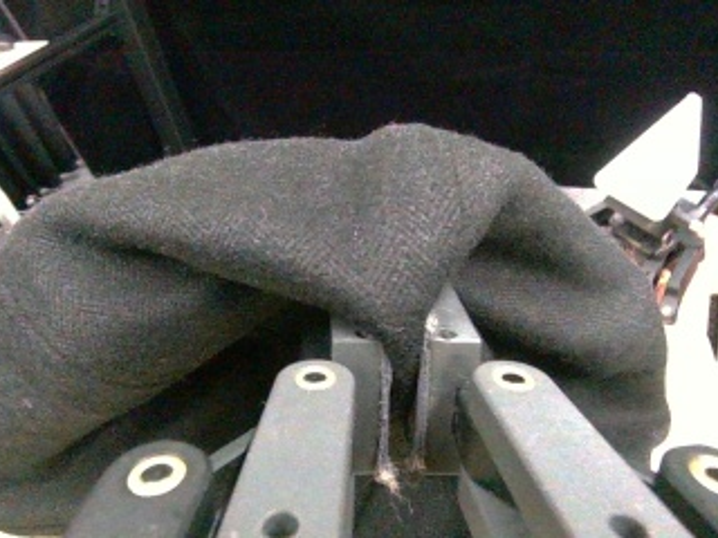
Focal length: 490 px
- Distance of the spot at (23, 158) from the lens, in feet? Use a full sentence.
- The z-distance from the camera to the spot at (23, 158) is 6.5 ft.
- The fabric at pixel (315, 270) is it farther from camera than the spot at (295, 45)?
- No.
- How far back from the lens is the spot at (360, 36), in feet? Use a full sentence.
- The spot at (360, 36) is at a depth of 4.2 ft.
